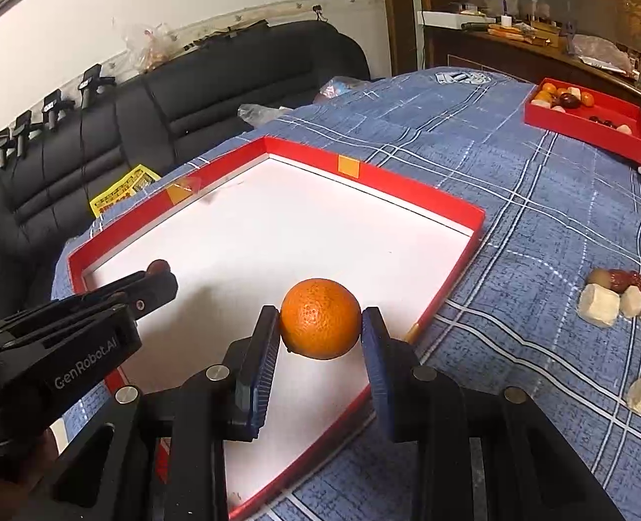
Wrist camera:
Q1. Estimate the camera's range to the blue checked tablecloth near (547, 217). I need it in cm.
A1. approx. 22.5cm

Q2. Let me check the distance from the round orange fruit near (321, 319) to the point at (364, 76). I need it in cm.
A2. approx. 138.5cm

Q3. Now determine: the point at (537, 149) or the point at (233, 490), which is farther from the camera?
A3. the point at (537, 149)

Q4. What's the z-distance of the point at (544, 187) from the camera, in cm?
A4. approx. 25.2cm

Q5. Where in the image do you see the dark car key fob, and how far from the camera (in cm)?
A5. I can't spot any dark car key fob.

